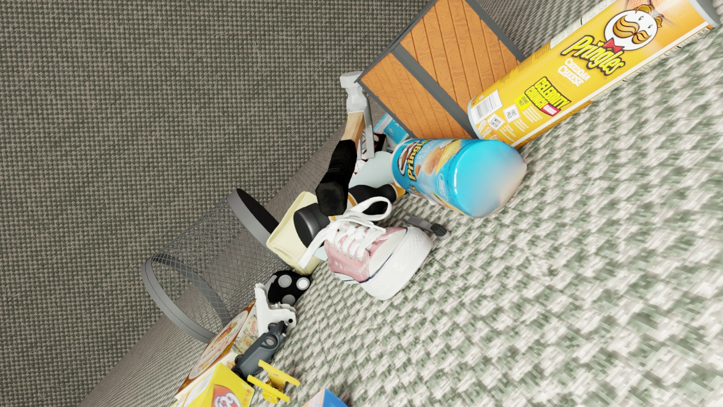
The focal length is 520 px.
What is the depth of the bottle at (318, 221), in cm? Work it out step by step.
Opposite edges: (297, 234), (402, 188)
Real size parallel to the image plane ≈ 16.2 cm
Size in the image = sqrt((402 - 297)^2 + (234 - 188)^2) = 115 px
Distance = focal length * real size / size in the image = 520 * 16.2 / 115 = 73.3 cm
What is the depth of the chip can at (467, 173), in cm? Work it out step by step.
Opposite edges: (391, 167), (525, 174)
Real size parallel to the image plane ≈ 14.6 cm
Size in the image = sqrt((525 - 391)^2 + (174 - 167)^2) = 134 px
Distance = focal length * real size / size in the image = 520 * 14.6 / 134 = 56.7 cm
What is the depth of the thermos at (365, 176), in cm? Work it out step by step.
Opposite edges: (314, 254), (394, 182)
Real size parallel to the image plane ≈ 16.8 cm
Size in the image = sqrt((394 - 314)^2 + (254 - 182)^2) = 108 px
Distance = focal length * real size / size in the image = 520 * 16.8 / 108 = 80.9 cm
